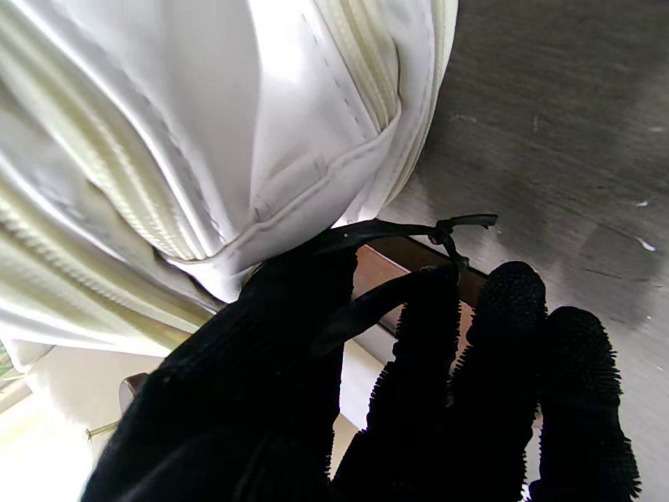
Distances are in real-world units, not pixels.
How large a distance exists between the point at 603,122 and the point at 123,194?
0.305 feet

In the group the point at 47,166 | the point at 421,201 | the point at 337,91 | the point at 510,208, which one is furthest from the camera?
the point at 421,201

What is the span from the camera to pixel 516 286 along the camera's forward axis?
90 millimetres

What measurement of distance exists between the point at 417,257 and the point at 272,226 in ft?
0.334

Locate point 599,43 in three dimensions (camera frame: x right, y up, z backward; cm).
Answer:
(4.8, 3.8, -6.7)

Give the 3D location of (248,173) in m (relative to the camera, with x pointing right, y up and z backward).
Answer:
(-0.018, 0.016, -0.083)

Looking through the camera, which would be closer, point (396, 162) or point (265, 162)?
point (265, 162)

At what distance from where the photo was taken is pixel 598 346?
0.082 meters

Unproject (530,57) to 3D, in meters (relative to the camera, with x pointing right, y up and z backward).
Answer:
(0.041, 0.040, -0.078)

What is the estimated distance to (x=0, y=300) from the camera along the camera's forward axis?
0.221 ft

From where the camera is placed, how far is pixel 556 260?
0.112 meters

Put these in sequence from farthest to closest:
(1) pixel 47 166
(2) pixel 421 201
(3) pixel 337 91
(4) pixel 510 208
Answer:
1. (2) pixel 421 201
2. (4) pixel 510 208
3. (3) pixel 337 91
4. (1) pixel 47 166

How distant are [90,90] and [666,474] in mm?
228

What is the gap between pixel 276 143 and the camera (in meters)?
0.085

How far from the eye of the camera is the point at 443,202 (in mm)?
135

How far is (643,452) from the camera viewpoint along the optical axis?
0.148 meters

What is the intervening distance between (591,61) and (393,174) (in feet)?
0.194

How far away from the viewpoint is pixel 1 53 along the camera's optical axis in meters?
0.053

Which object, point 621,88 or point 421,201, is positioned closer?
point 621,88

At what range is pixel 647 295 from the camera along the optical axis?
0.095 m

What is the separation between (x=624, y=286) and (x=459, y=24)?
8.1cm

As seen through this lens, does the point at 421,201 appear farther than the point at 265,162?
Yes

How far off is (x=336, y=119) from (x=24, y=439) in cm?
62.0
